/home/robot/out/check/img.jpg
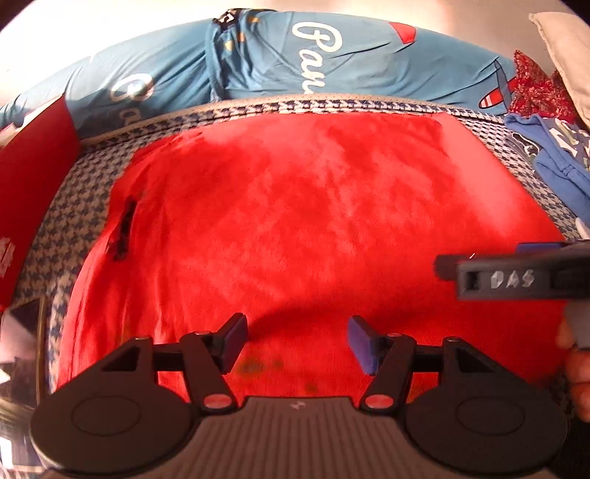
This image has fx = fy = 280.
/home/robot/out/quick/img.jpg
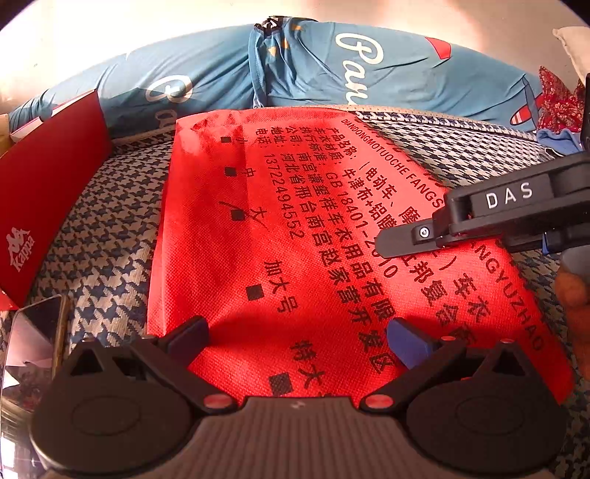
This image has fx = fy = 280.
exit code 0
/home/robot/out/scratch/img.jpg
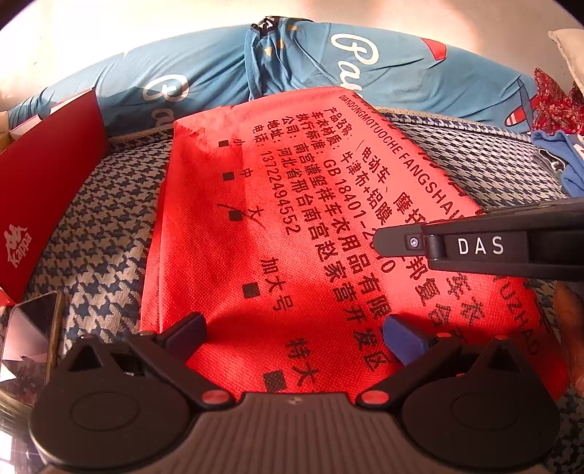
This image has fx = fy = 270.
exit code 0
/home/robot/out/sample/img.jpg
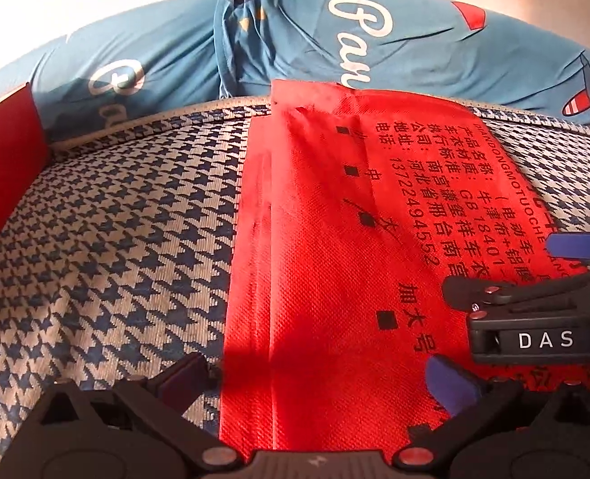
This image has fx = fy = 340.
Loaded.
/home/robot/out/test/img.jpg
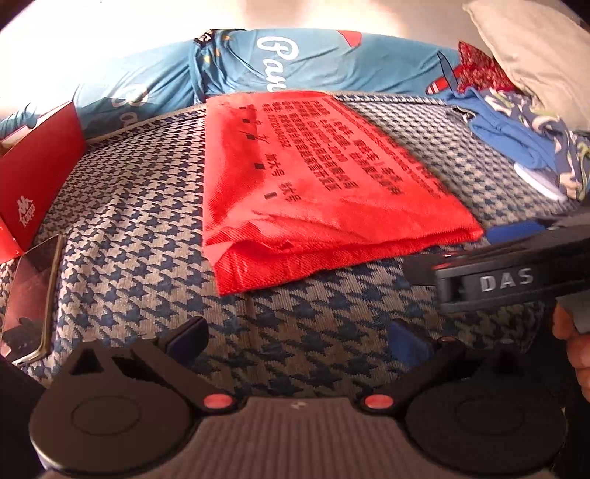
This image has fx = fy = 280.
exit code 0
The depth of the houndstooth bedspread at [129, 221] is 9.9 inches.
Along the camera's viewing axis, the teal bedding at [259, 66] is 18.0 inches out.
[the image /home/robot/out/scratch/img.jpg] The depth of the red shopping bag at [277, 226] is 7.5 inches.
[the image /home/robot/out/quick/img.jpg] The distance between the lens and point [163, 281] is 6.2 inches.
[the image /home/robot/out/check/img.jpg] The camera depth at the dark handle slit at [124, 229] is 8.2 inches.
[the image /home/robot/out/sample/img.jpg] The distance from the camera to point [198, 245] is 8.5 inches.
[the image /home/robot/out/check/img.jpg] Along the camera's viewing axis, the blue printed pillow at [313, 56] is 14.4 inches out.
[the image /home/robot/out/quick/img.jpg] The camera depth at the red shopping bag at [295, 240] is 7.5 inches.
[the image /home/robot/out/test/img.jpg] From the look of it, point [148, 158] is 13.6 inches from the camera.
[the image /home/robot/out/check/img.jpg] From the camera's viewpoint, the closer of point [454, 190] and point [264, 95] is point [454, 190].
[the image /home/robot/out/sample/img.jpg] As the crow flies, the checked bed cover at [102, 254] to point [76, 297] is 1.6 inches.
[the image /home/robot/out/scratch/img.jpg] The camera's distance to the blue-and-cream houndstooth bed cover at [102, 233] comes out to 8.6 inches.
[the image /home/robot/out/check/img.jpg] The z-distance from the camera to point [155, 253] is 8.0 inches.
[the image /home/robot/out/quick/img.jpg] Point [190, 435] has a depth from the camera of 1.8 inches.
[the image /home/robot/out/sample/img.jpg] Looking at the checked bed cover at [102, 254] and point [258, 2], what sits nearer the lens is the checked bed cover at [102, 254].
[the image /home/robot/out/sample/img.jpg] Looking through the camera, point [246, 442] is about 4.6 inches away.
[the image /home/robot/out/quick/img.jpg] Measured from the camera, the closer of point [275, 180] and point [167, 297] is point [167, 297].
